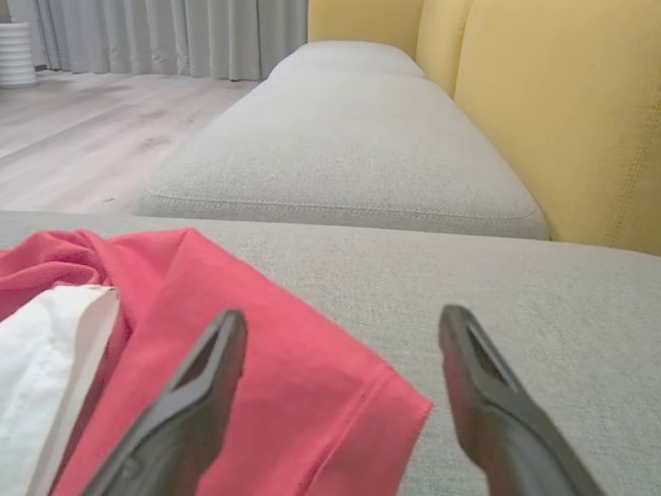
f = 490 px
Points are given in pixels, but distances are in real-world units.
<question>How far do you reckon the spot at pixel 172,74 is from the spot at pixel 43,177?</question>
<answer>approximately 7.8 ft</answer>
<question>what's the real distance the spot at pixel 382,430 to the spot at pixel 291,69</question>
<answer>approximately 5.2 ft</answer>
<question>Tell me if the spot at pixel 187,207 is beyond 3 ft from the camera. Reply YES or NO.</question>
<answer>NO</answer>
<question>Judging from the image, how far is the spot at pixel 422,299 from the spot at pixel 187,207?</question>
<answer>approximately 1.3 ft</answer>
<question>i need the depth for the spot at pixel 382,430</question>
<answer>approximately 0.4 ft</answer>
<question>closest to cam between the spot at pixel 172,74 and the spot at pixel 422,299?</question>
<answer>the spot at pixel 422,299</answer>
<question>depth of the spot at pixel 43,177</question>
<answer>approximately 5.4 ft</answer>
<question>Depth reading at the spot at pixel 237,8?</question>
<answer>approximately 11.6 ft</answer>
